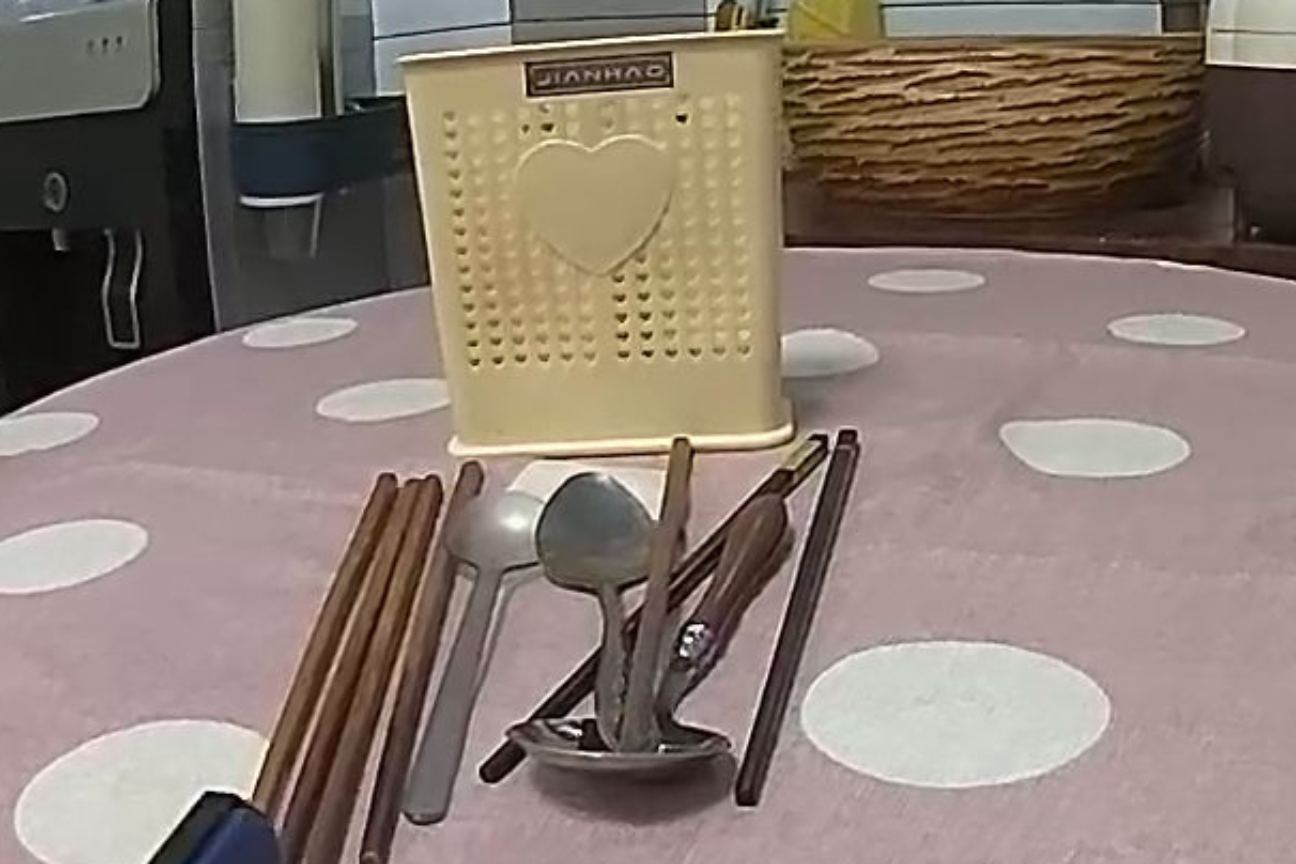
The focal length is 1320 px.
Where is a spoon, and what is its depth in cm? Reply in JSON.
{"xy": [490, 535], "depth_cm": 39.8}
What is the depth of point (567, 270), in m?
0.474
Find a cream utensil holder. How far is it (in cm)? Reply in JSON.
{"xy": [610, 178], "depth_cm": 46.2}
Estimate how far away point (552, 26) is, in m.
1.175
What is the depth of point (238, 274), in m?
1.025
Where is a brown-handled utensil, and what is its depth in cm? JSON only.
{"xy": [835, 486], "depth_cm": 43.7}
